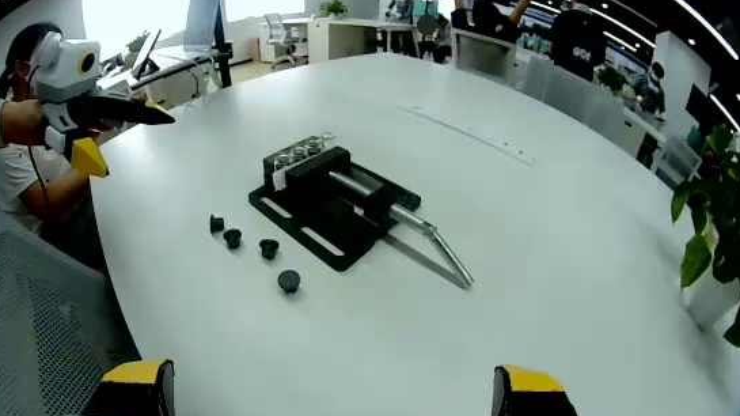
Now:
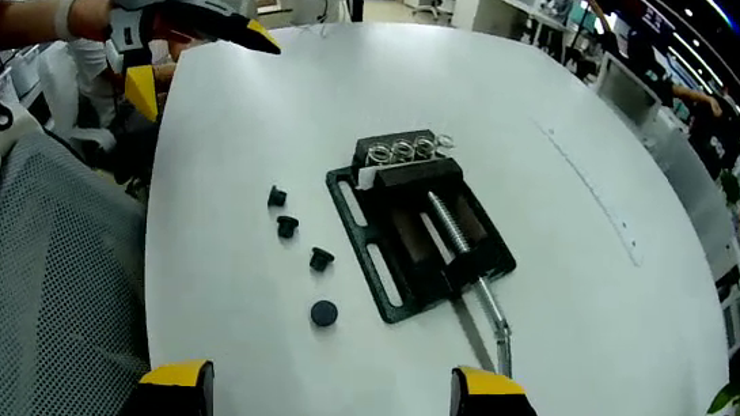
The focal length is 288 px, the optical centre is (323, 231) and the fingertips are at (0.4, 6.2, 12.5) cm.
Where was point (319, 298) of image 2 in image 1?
[281, 271]
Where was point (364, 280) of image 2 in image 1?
[308, 251]
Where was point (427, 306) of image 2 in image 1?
[365, 249]
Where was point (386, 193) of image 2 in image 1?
[298, 187]
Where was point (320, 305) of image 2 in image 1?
[284, 275]
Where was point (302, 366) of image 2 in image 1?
[283, 325]
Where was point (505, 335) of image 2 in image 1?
[433, 231]
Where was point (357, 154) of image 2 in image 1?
[266, 171]
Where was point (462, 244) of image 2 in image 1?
[368, 192]
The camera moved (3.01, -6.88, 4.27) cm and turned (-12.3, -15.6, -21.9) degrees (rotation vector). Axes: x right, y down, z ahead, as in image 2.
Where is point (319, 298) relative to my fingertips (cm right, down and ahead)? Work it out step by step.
In image 1: (281, 271)
Lens distortion: small
With the camera's turn undone = (281, 271) rotated by (12.3, 15.6, 21.9) degrees = (358, 206)
Shift in y = 206 - 298 = -92 px
Pixels from centre = 206 - 231 = -25 px
Depth = (focal length × move down - pixels from centre × move ahead) / shift = (288 × (-6.88) - (-25) × 4.27) / (-92) = (-1981.44 - (-106.75)) / (-92) = -1874.69 / (-92) = 20.4 cm
Right of the camera = (x - centre x) × depth / focal length = (319 - 323) × 20.4 / 288 = -0.3 cm
Down from the camera = (y - centre y) × depth / focal length = (298 - 231) × 20.4 / 288 = 4.7 cm
Offset = (right, down, depth) - fingertips = (-0.3, 4.7, 20.4) - (0.4, 6.2, 12.5) = (-0.7, -1.5, 7.9) cm
Would closing now pinch that exact spot? no
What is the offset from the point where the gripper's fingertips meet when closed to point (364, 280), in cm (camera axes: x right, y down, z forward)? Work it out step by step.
In image 1: (308, 251)
Lens distortion: small
With the camera's turn undone = (308, 251) rotated by (12.3, 15.6, 21.9) degrees = (391, 198)
Shift in y = 198 - 280 = -82 px
Pixels from centre = 198 - 231 = -33 px
Depth = (focal length × move down - pixels from centre × move ahead) / shift = (288 × (-6.88) - (-33) × 4.27) / (-82) = (-1981.44 - (-140.91)) / (-82) = -1840.53 / (-82) = 22.4 cm
Right of the camera = (x - centre x) × depth / focal length = (364 - 323) × 22.4 / 288 = 3.2 cm
Down from the camera = (y - centre y) × depth / focal length = (280 - 231) × 22.4 / 288 = 3.8 cm
Offset = (right, down, depth) - fingertips = (3.2, 3.8, 22.4) - (0.4, 6.2, 12.5) = (2.8, -2.4, 9.9) cm
Would closing now pinch that exact spot? no
